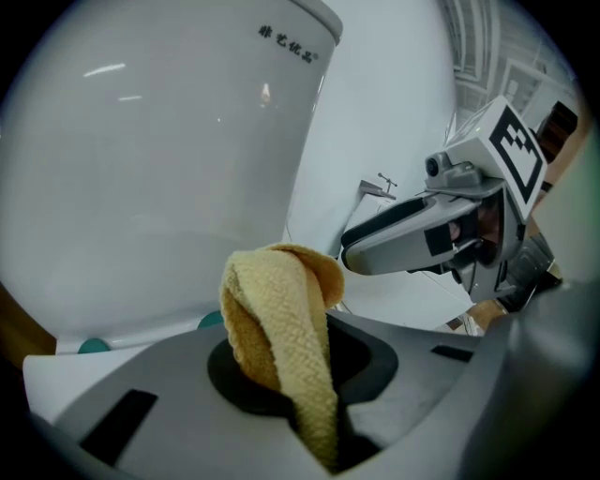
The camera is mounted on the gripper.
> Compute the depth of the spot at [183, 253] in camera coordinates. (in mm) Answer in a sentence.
From where the picture was taken, the spot at [183, 253] is about 93 mm away.
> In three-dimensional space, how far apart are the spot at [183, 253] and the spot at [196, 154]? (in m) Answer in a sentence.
The direct distance between the spot at [183, 253] and the spot at [196, 154] works out to 0.074 m.
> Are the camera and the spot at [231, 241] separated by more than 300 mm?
no
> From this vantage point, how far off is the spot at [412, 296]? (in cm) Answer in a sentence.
The distance from the camera to the spot at [412, 296] is 41.4 cm.
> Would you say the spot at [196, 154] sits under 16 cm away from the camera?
yes
